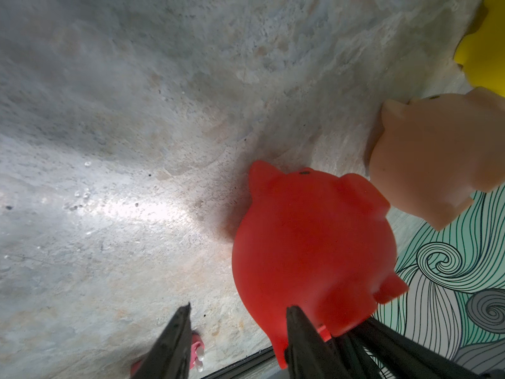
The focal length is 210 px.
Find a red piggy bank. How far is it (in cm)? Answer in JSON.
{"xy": [315, 250], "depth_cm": 12.0}
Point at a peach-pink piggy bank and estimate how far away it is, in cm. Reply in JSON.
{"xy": [445, 152], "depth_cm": 18.3}
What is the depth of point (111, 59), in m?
0.094
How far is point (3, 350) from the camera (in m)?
0.129
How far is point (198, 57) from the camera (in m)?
0.111
